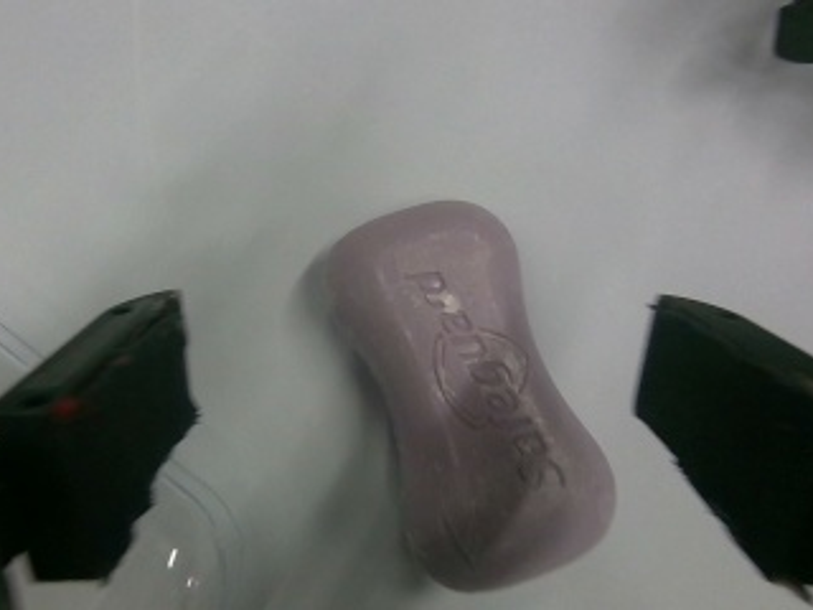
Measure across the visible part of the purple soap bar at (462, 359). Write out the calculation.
Actual size ≈ 8.9 cm
Endpoints: (414, 209), (532, 574)
Size in the image = √((532 − 414)² + (574 − 209)²) = 384 px
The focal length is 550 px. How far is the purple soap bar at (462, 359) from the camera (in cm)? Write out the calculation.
Distance from the camera = focal length × actual size / size in the image = 550 × 8.9 / 384 = 12.7 cm
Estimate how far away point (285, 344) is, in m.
0.15
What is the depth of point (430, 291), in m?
0.13
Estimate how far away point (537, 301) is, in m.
0.16
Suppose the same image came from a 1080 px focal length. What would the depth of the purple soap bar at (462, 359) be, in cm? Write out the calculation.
Distance from the camera = focal length × actual size / size in the image = 1080 × 8.9 / 384 = 25.0 cm
